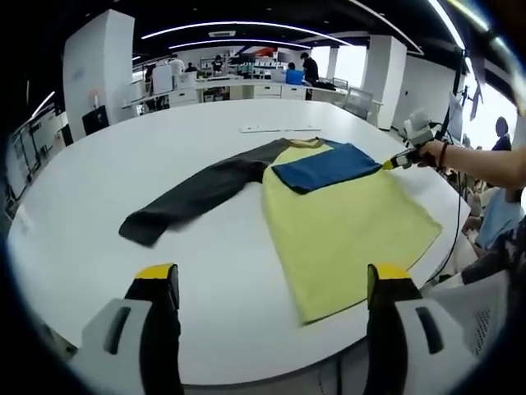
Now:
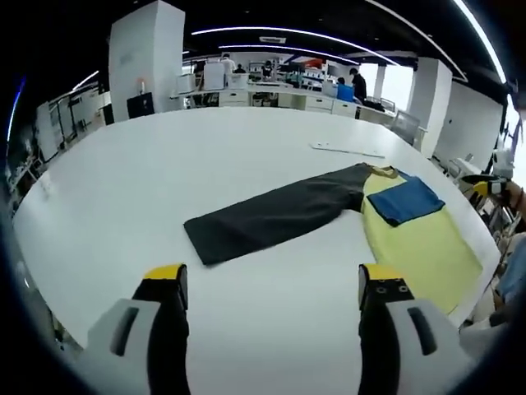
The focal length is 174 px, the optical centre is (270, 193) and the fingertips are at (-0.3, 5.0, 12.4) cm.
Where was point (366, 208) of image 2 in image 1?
[266, 179]
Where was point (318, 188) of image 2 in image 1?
[224, 167]
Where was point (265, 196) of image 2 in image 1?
[184, 183]
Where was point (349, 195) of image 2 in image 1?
[251, 169]
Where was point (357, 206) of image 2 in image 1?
[259, 177]
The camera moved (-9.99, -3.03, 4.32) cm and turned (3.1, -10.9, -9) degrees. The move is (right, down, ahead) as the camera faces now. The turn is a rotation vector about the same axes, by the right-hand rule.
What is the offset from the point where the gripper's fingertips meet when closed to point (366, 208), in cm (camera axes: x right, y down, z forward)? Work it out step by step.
In image 1: (266, 179)
Lens distortion: too large to triangulate
Depth ≈ 28.6 cm
Right of the camera ≈ 17.6 cm
Down from the camera ≈ 2.8 cm
From the fingertips = (right, down, depth) - fingertips = (17.6, 2.8, 28.6) - (-0.3, 5.0, 12.4) = (17.9, -2.2, 16.2) cm
Between the fingers? no
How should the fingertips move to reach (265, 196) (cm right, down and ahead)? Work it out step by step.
In image 1: (184, 183)
Lens distortion: too large to triangulate
Depth ≈ 30.5 cm
Right of the camera = (x - centre x) * depth / focal length = (265 - 270) * 30.5 / 174 = -0.9 cm
Down from the camera = (y - centre y) * depth / focal length = (196 - 193) * 30.5 / 174 = 0.5 cm
From the fingertips = (right, down, depth) - fingertips = (-0.9, 0.5, 30.5) - (-0.3, 5.0, 12.4) = (-0.6, -4.5, 18.1) cm
Between the fingers? no
